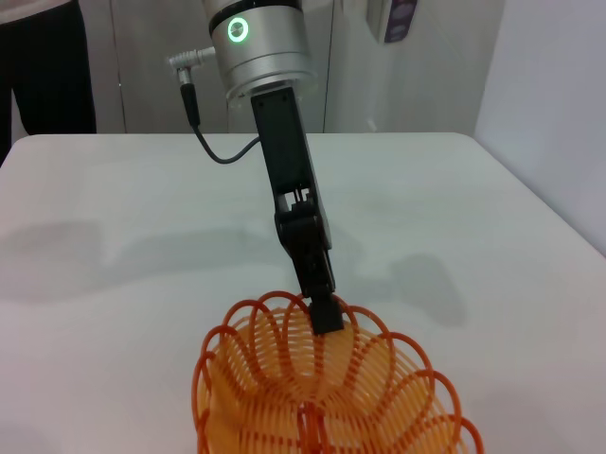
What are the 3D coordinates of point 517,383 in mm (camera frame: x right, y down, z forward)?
(157, 117, 436)

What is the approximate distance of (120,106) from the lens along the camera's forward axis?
1650 millimetres

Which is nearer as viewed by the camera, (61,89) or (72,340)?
(72,340)

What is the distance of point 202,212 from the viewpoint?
599mm

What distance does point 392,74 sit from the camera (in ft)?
4.345

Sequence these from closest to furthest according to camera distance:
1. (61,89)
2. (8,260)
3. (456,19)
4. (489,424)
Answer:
(489,424)
(8,260)
(456,19)
(61,89)

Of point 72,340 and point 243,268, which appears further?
point 243,268

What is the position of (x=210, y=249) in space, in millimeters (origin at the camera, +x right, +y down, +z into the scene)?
(-94, 19, 543)

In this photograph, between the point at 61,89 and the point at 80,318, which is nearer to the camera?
the point at 80,318

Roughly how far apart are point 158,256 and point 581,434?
0.368 m

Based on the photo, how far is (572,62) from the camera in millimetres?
646

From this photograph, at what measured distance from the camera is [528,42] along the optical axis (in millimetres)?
722

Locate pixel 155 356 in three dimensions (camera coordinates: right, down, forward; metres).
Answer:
(-0.112, 0.093, 0.421)

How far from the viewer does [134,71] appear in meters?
1.600

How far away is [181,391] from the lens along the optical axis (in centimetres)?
39.6

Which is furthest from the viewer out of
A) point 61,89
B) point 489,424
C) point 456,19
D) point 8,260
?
point 61,89

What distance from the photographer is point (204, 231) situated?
568 millimetres

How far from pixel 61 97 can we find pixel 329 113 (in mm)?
869

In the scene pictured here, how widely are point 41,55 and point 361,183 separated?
2.587 feet

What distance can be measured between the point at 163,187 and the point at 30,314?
0.225 metres

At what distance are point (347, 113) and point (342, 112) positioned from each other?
51mm

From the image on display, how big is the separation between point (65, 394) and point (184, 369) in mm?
78

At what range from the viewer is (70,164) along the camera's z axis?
0.658 metres
